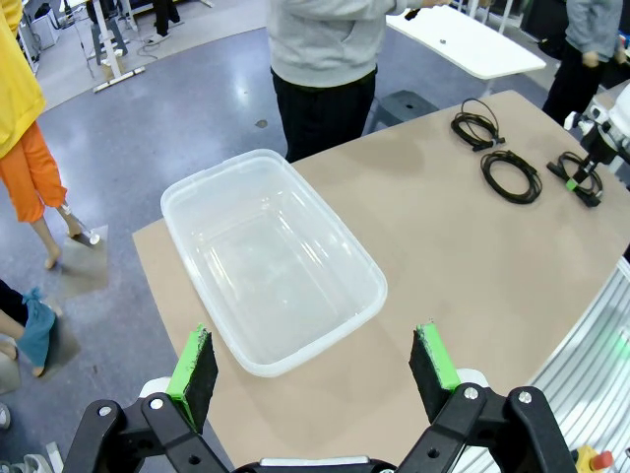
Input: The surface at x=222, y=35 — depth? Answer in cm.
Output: It's about 298cm away.
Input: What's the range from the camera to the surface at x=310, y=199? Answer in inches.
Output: About 21in.
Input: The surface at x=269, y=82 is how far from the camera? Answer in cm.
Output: 247cm.
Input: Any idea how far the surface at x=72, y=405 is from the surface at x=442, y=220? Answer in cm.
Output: I'd say 158cm.
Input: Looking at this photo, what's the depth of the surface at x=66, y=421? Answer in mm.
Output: Depth: 1138mm.
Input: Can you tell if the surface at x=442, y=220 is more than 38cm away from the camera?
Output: Yep
